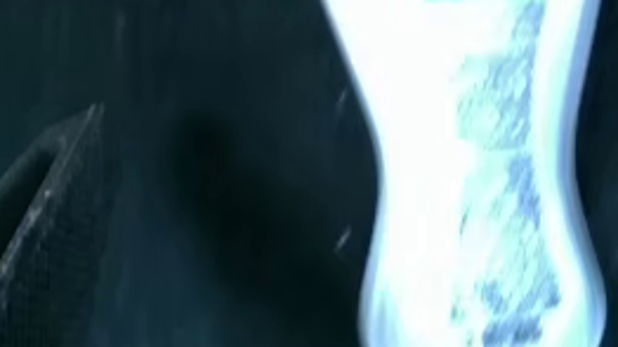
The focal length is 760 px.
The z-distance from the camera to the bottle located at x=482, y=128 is 11.3 cm.
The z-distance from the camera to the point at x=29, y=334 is 9.0 cm.
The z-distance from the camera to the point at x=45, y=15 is 14.5 cm.
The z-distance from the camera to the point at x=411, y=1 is 10.8 cm.
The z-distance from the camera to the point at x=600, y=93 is 14.5 cm.
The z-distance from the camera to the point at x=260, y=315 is 16.1 cm.
